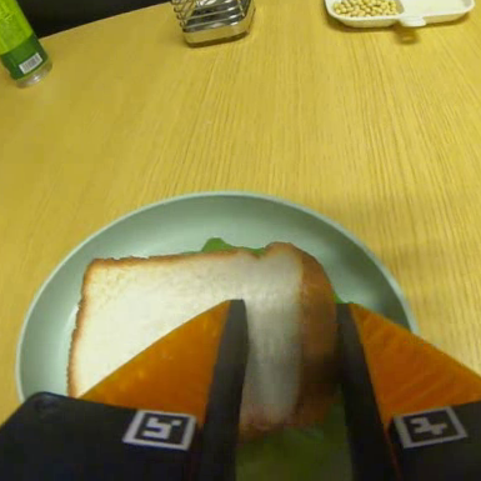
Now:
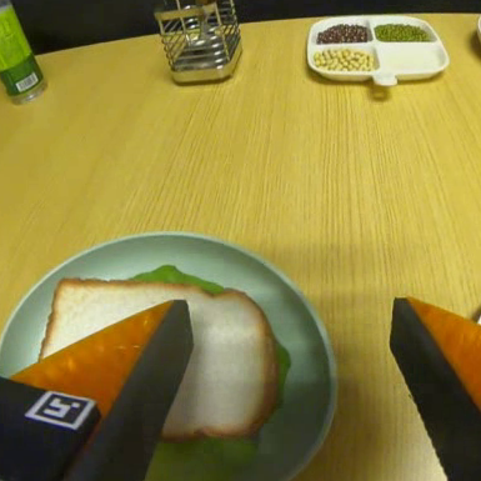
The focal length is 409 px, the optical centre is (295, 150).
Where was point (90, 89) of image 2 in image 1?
[99, 63]
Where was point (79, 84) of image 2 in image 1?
[86, 59]
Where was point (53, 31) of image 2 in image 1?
[54, 13]
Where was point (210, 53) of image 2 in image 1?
[223, 9]
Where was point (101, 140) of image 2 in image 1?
[116, 110]
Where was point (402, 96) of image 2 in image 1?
[432, 39]
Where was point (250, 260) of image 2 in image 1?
[300, 212]
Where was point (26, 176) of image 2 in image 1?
[38, 155]
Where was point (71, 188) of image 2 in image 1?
[88, 161]
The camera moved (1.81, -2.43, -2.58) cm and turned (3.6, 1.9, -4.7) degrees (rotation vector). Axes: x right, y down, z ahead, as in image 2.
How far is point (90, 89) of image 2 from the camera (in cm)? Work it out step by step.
Match in image 1: (99, 63)
Lens distortion: too large to triangulate
Depth ~ 47.8 cm
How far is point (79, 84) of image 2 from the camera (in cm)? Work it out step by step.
Match in image 1: (86, 59)
Lens distortion: too large to triangulate
Depth ~ 49.3 cm
